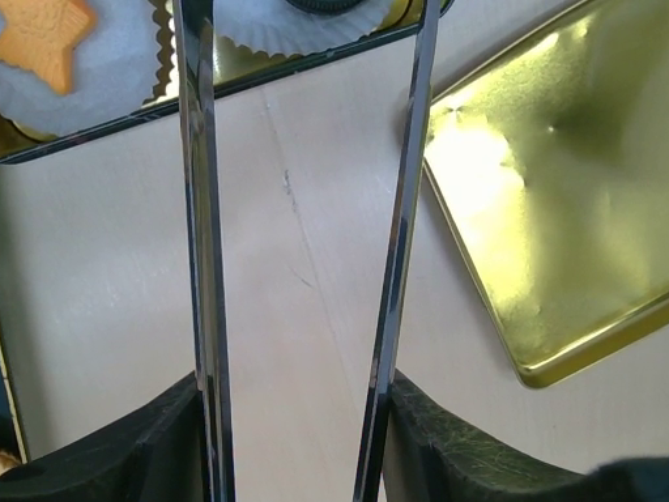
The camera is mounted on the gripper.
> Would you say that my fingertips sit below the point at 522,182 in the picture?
yes
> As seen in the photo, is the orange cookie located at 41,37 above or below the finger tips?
above
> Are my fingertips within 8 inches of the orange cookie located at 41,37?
yes
